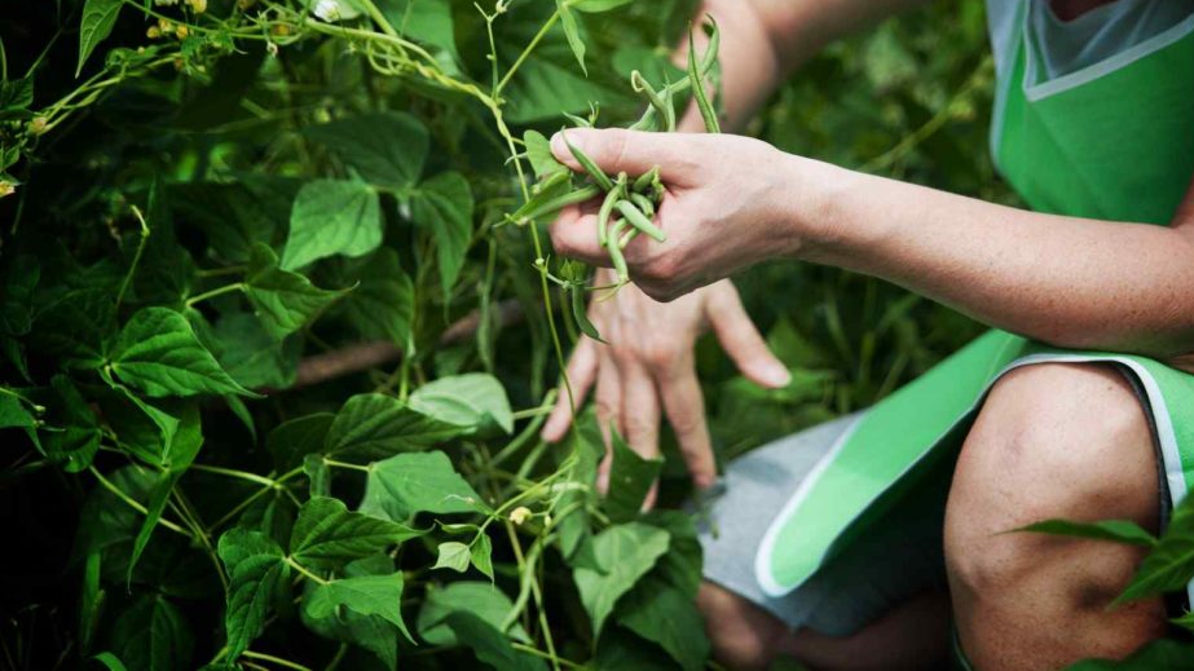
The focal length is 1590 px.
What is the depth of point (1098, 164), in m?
0.852
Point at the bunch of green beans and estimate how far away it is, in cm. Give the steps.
Pixel: (624, 189)
Opposite edges: (560, 282), (717, 30)
Apparent span = sqrt((717 - 560)^2 + (282 - 30)^2) = 297 px
Actual span: about 12.6 cm
Depth = focal length * actual span / apparent span = 1590 * 12.6 / 297 = 67.5 cm
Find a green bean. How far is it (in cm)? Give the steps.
Pixel: (701, 91)
Opposite edges: (691, 32), (712, 132)
Apparent span = sqrt((712 - 691)^2 + (132 - 32)^2) = 102 px
Actual span: about 4.5 cm
Depth = focal length * actual span / apparent span = 1590 * 4.5 / 102 = 70.1 cm
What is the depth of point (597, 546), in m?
0.865
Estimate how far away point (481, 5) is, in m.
0.897
